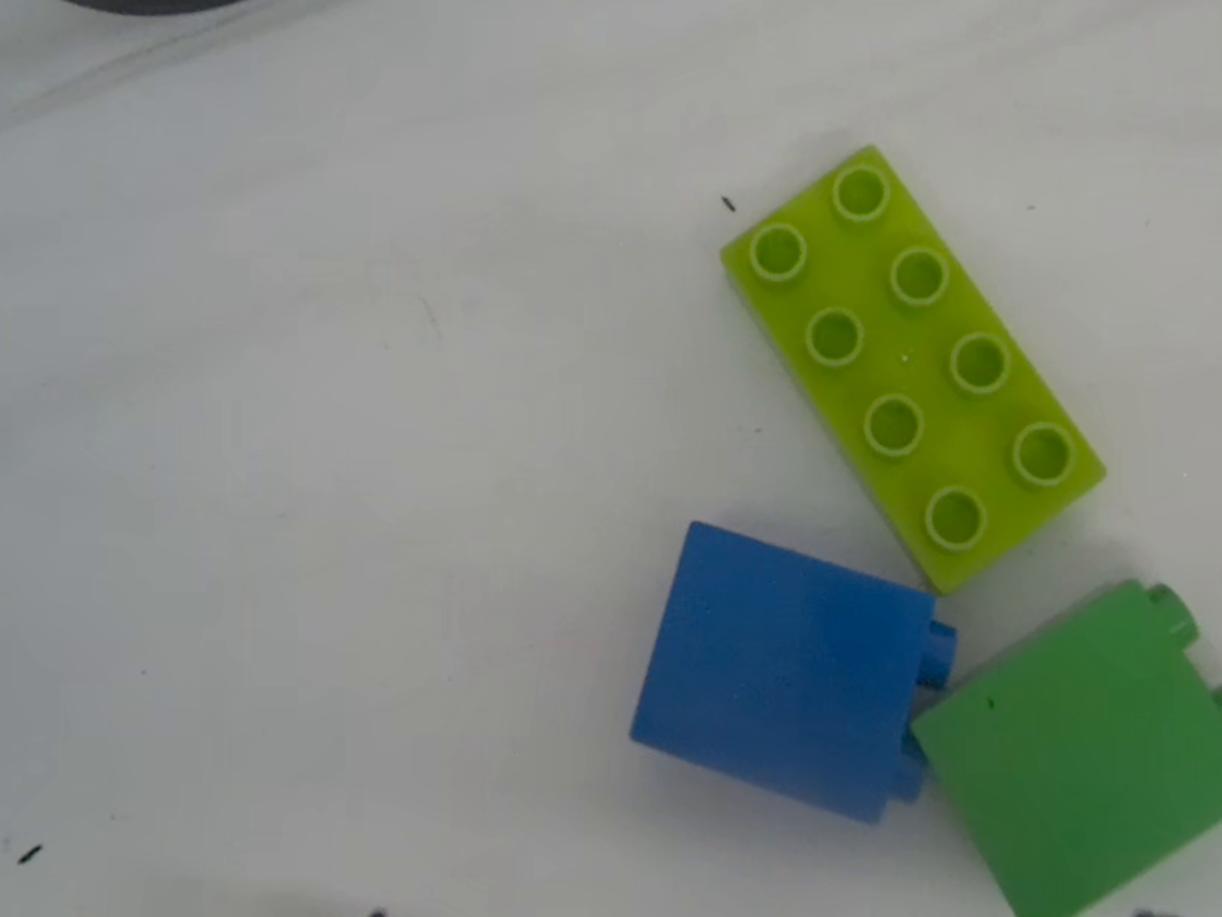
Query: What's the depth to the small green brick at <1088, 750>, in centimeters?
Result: around 14.0 centimeters
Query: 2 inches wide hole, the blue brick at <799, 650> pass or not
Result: yes
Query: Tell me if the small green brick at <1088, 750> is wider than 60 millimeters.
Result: no
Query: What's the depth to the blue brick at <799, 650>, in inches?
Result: around 5.8 inches
